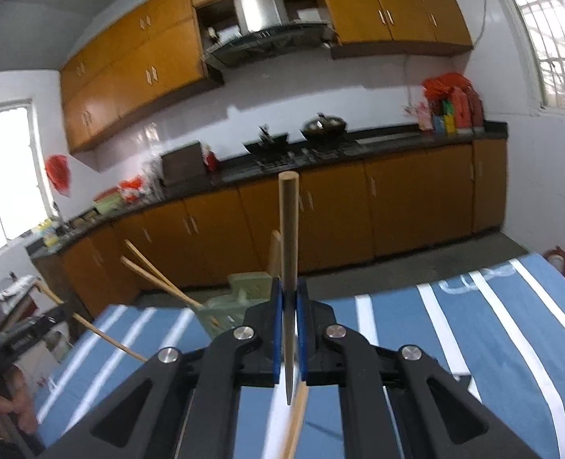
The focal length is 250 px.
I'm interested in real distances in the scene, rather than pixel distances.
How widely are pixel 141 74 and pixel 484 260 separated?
9.023ft

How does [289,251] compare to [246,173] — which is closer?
[289,251]

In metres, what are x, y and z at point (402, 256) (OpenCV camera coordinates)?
(0.831, 0.189, 1.549)

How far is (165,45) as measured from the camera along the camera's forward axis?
1234 millimetres

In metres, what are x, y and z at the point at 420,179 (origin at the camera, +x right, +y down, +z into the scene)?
(0.837, -0.303, 1.292)

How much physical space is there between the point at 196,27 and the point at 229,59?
369 mm

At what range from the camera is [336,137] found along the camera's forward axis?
1487mm

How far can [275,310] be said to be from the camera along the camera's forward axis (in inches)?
3.72

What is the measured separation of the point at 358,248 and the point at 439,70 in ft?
5.537

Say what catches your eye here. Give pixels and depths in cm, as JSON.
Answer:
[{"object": "holder", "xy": [246, 290], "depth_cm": 36.1}]

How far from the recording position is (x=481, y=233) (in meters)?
1.436

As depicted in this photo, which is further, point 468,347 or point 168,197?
point 168,197

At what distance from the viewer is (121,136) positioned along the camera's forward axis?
1.897 metres

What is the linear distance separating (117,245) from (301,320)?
2057mm

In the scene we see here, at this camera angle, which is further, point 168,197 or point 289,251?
point 168,197

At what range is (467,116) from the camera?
1232 mm

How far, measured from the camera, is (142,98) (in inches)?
55.33

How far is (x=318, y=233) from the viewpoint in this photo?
58.90 inches
